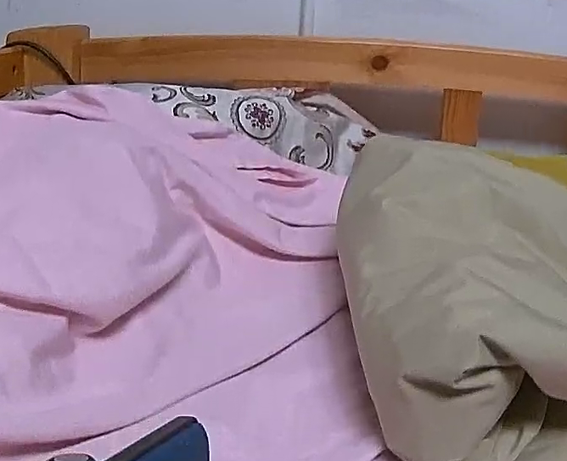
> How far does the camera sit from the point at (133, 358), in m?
0.400 m
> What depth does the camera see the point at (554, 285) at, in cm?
34.9 cm
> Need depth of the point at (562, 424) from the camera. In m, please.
0.345 m
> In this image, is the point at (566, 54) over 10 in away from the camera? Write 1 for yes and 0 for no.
1
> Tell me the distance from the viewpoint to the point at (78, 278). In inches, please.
15.6 in
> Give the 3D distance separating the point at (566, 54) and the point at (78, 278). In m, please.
0.703 m
